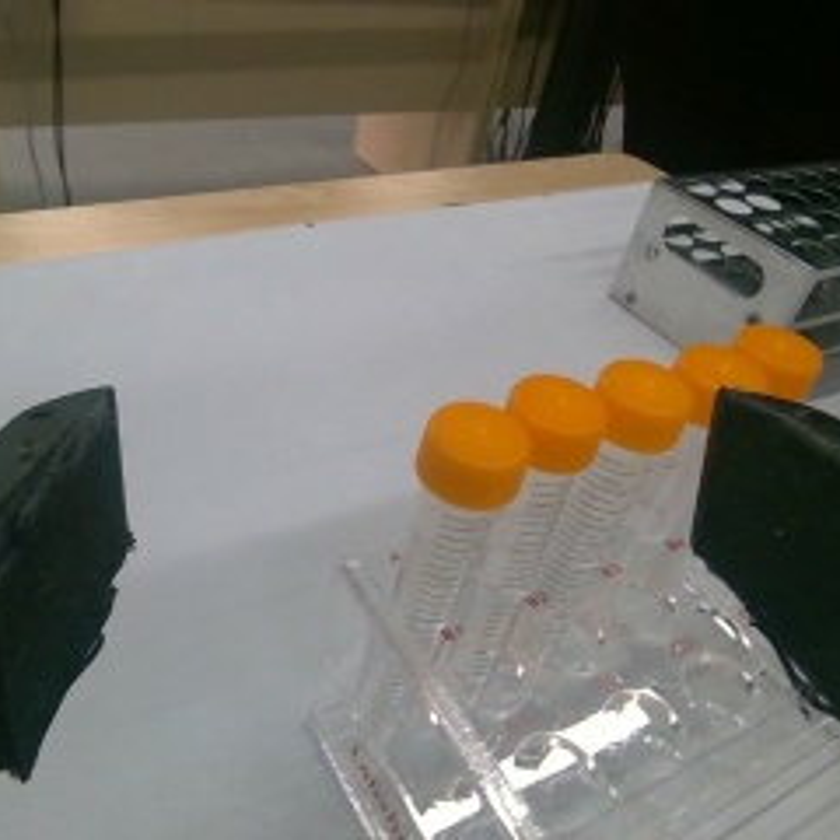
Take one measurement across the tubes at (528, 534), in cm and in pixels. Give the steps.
Actual span ≈ 6.4 cm
Edges: (502, 652), (565, 376)
Span in pixels = √((565 - 502)² + (652 - 376)²) = 283 px
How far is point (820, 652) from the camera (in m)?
0.081
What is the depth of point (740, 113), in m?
1.286
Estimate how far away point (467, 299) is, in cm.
43.2
